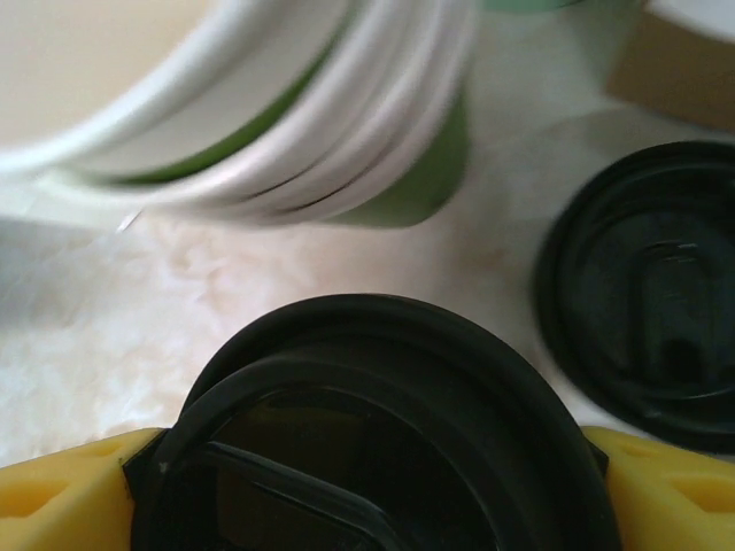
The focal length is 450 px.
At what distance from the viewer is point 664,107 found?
160 mm

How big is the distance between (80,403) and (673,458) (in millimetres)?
278

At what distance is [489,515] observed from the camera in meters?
0.06

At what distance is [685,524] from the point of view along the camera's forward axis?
59 mm

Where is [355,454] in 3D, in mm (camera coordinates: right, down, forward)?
(-2, 28, 72)

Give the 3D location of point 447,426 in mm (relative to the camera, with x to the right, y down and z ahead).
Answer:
(11, 20, 63)

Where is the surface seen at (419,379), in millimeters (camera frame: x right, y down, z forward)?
(8, 15, 69)

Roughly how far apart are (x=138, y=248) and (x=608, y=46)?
0.777 ft

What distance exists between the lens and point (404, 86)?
0.219ft

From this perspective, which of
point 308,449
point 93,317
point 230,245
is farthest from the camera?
point 93,317

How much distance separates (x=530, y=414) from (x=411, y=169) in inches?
2.28

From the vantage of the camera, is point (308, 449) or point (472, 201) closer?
point (308, 449)

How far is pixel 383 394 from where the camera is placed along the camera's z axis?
0.216ft

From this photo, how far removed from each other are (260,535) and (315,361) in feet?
0.12

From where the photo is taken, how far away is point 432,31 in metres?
0.07

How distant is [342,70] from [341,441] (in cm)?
5.4

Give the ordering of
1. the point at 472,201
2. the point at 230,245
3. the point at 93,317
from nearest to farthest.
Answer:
the point at 472,201, the point at 230,245, the point at 93,317

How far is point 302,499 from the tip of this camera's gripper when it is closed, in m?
0.03

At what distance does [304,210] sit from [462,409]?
47mm

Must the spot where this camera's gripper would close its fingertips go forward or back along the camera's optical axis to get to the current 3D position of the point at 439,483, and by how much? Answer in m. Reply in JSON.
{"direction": "back", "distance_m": 0.027}

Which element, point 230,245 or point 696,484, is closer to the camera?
point 696,484

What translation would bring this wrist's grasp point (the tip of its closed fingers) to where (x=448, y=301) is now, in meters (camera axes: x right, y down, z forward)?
(0.033, -0.027, 0.094)

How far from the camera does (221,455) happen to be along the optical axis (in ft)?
0.25

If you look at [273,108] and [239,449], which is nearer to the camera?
[273,108]

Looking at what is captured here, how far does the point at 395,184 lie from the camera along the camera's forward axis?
10.0 centimetres

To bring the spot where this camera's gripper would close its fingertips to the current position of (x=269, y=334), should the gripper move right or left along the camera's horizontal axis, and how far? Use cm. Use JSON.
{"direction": "left", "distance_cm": 2.1}

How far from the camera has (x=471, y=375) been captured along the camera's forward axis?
3.02 inches
